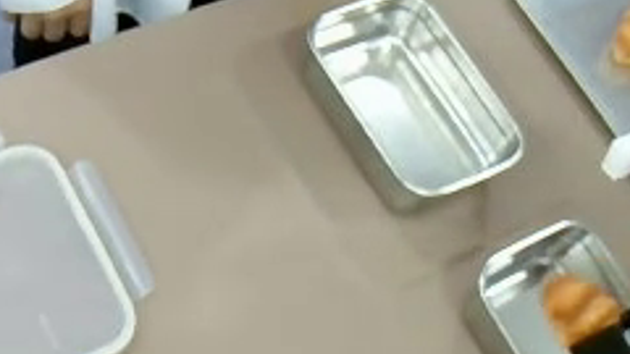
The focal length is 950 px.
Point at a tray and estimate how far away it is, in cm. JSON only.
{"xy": [416, 108], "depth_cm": 80.2}
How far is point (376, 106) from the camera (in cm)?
79.2
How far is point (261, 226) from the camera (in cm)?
74.1
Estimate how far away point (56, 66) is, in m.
0.77
